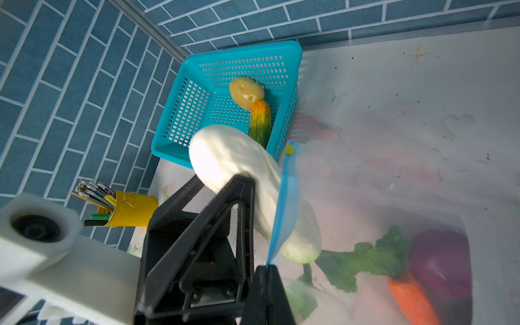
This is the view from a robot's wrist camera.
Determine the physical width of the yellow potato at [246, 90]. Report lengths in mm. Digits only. 62
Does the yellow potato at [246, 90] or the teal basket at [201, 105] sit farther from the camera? teal basket
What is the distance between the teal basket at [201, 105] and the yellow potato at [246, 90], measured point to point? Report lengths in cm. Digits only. 20.3
